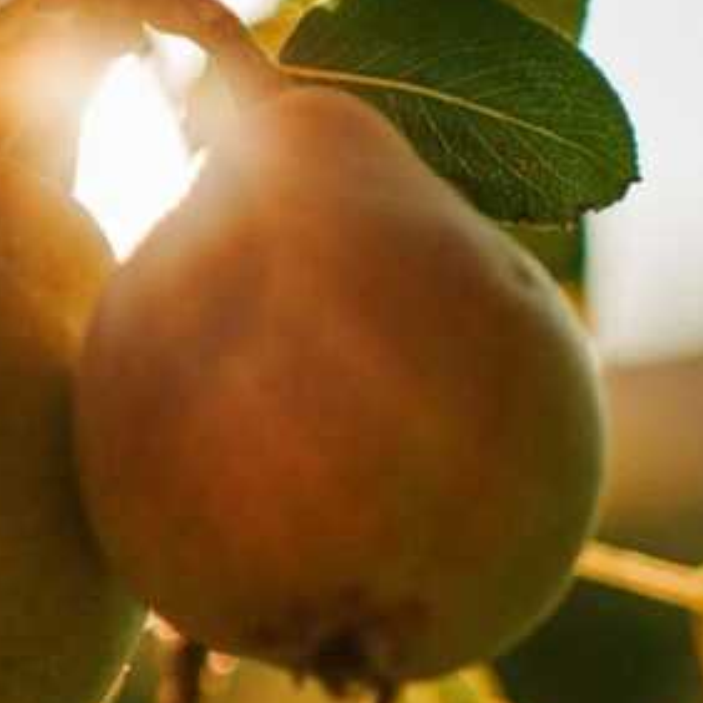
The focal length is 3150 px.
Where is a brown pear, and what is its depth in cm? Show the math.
Location: (337, 407)
Edges: (238, 123), (427, 676)
Size in pixels = √((427 - 238)² + (676 - 123)²) = 584 px
Actual size ≈ 6.8 cm
Depth = focal length · actual size / size in pixels = 3150 · 6.8 / 584 = 36.7 cm
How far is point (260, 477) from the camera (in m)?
0.358
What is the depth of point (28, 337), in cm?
40.2
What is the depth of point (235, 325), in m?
0.367
